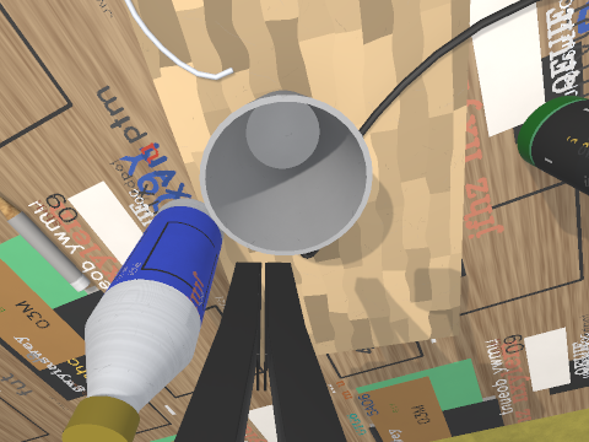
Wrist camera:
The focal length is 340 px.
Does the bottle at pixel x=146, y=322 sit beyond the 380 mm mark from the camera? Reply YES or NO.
NO

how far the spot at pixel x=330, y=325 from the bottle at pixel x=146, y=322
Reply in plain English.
237 mm

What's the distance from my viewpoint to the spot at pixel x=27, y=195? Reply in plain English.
I'd estimate 286 mm.

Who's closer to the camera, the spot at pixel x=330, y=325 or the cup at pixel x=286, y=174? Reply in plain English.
That would be the cup at pixel x=286, y=174.

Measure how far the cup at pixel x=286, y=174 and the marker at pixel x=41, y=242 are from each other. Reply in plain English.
The distance is about 233 mm.

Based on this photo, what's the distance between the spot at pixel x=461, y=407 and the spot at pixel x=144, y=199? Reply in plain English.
Just about 454 mm.

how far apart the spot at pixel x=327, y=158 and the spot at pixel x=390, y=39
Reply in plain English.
About 91 mm, straight-line.

